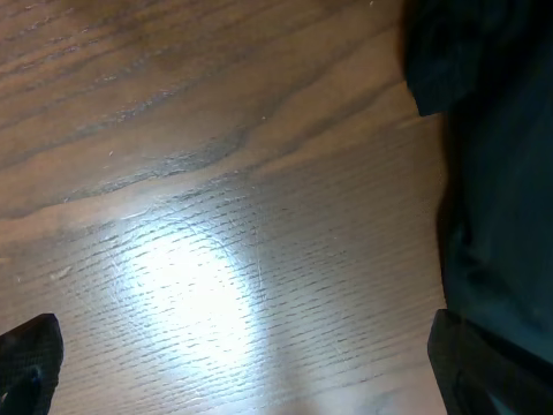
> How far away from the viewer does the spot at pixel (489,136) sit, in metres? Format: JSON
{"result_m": 0.177}
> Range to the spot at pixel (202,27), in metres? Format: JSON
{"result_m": 0.164}
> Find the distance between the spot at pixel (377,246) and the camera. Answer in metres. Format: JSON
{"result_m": 0.220}
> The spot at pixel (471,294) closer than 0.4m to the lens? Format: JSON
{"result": true}
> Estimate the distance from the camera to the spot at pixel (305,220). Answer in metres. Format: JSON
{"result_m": 0.207}
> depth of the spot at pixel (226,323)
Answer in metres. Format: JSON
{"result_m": 0.223}
